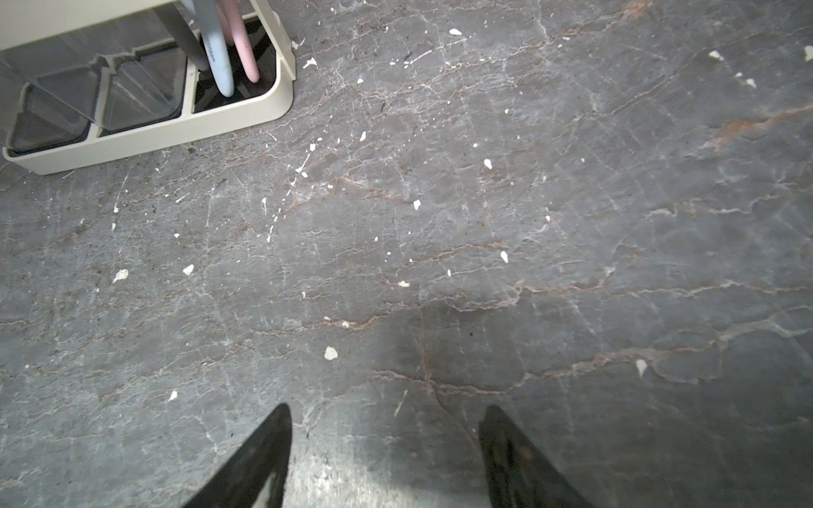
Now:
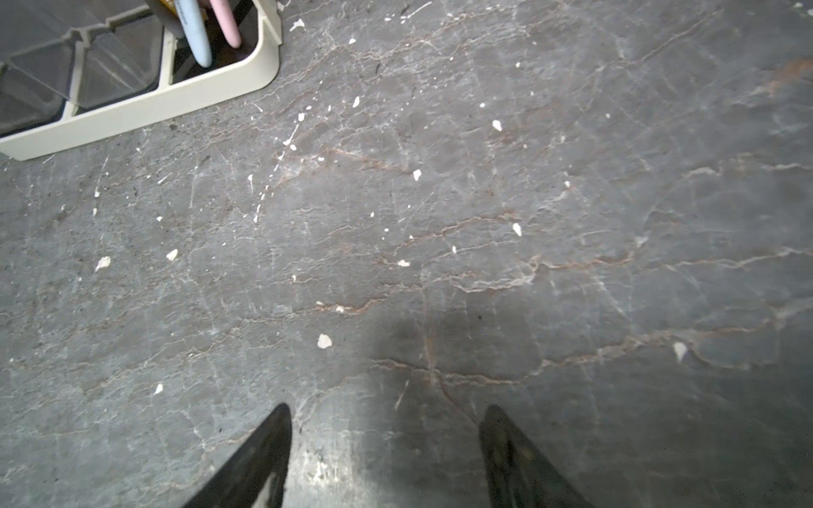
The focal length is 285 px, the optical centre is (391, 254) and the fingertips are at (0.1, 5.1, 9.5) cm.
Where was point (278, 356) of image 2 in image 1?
[288, 366]
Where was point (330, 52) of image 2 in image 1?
[339, 89]
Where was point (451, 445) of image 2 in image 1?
[444, 449]
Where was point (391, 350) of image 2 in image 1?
[392, 362]
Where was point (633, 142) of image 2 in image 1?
[604, 184]
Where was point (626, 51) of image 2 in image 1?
[599, 104]
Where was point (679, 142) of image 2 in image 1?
[642, 186]
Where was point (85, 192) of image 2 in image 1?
[104, 208]
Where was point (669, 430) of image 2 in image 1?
[632, 436]
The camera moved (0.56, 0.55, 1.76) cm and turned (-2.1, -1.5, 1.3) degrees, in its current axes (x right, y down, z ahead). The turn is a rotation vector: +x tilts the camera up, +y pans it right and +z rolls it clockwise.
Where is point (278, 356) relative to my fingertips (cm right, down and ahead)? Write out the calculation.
Match in image 1: (288, 366)
Lens distortion: small
Without the rotation = (288, 366) rotated by (2.1, 1.5, -1.3) degrees = (300, 355)
Shift in x = 300 - 278 = 22 px
Pixels from centre = 300 - 391 = -91 px
Depth = (focal length · move right - pixels from centre · move ahead) / shift = (285 · 0.56 - (-91) · 1.76) / 22 = (159.6 - (-160.16)) / 22 = 319.76 / 22 = 14.5 cm
Right of the camera ≈ -5.7 cm
Down from the camera ≈ 4.8 cm
Offset = (right, down, depth) - fingertips = (-5.7, 4.8, 14.5) - (0.1, 5.1, 9.5) = (-5.8, -0.3, 5.0) cm
Would the fingertips close on that exact spot? no
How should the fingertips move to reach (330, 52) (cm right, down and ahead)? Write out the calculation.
Match in image 1: (339, 89)
Lens distortion: small
Without the rotation = (339, 89) rotated by (2.1, 1.5, -1.3) degrees = (342, 77)
Shift in y = 77 - 52 = 25 px
Pixels from centre = 77 - 254 = -177 px
Depth = (focal length · move down - pixels from centre · move ahead) / shift = (285 · 0.55 - (-177) · 1.76) / 25 = (156.75 - (-311.52)) / 25 = 468.27 / 25 = 18.7 cm
Right of the camera ≈ -4.0 cm
Down from the camera ≈ -12.4 cm
Offset = (right, down, depth) - fingertips = (-4.0, -12.4, 18.7) - (0.1, 5.1, 9.5) = (-4.1, -17.5, 9.2) cm
Would the fingertips close on that exact spot? no
